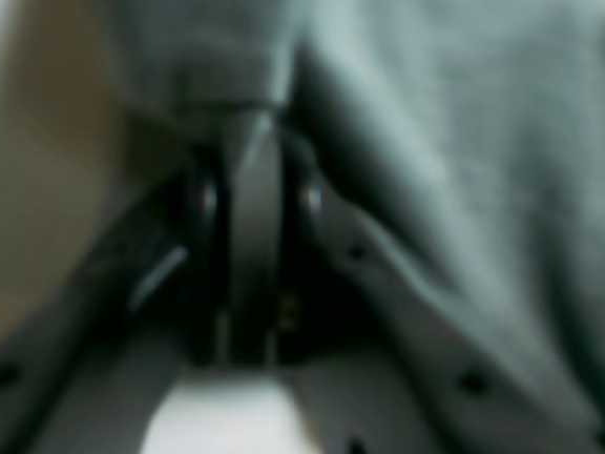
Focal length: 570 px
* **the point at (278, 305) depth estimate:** 10cm.
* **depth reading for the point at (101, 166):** 15cm.
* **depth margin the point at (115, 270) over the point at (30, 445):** 3cm.
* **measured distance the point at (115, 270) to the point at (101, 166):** 8cm.
